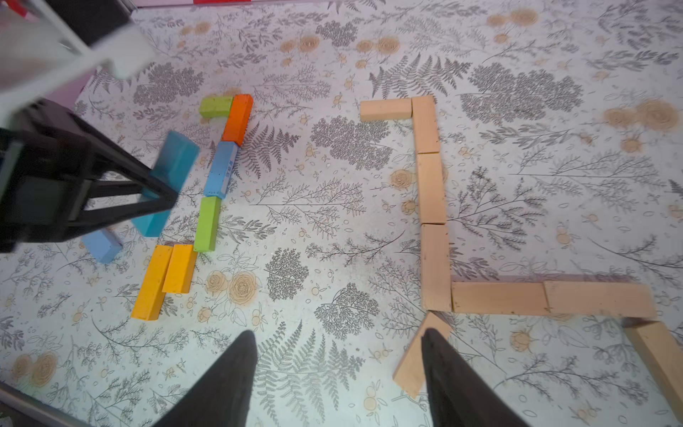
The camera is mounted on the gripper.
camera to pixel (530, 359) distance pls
242 millimetres

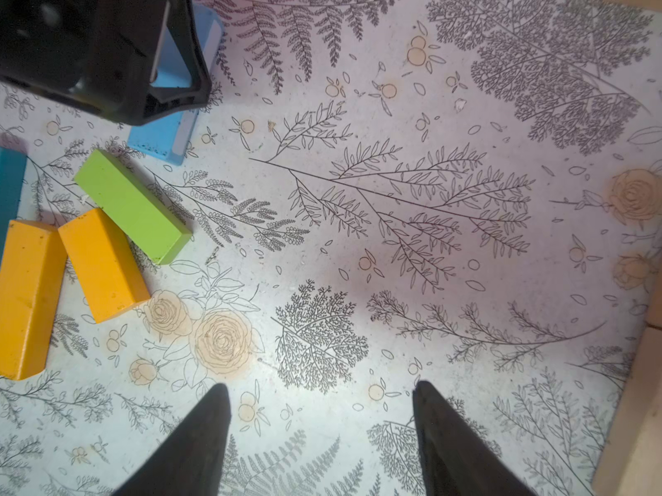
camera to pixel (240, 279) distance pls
173 millimetres

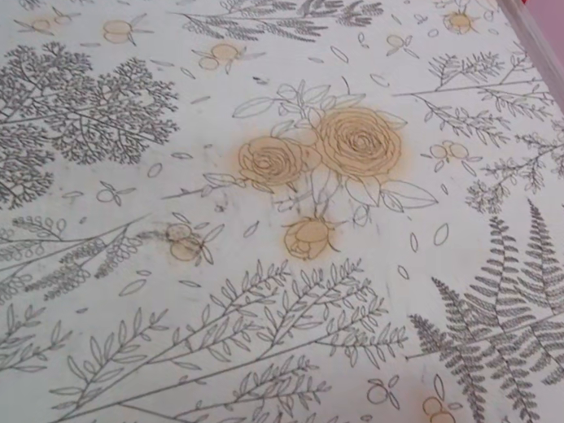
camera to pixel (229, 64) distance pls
279 millimetres

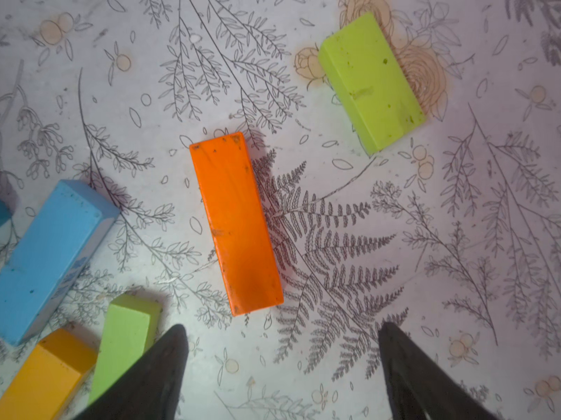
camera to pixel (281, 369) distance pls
147 millimetres

